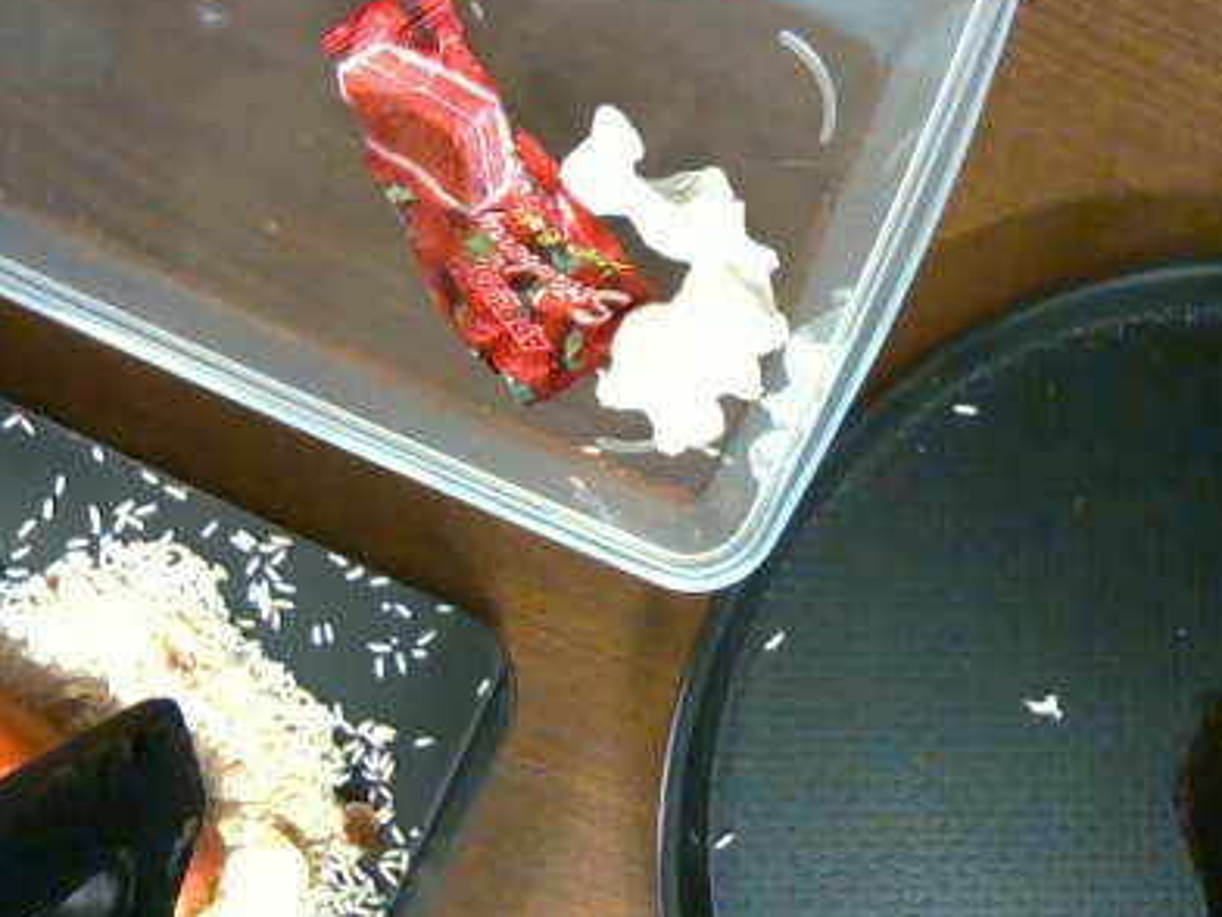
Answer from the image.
For the red foil wrapper @ (540,285), the width is two inches.
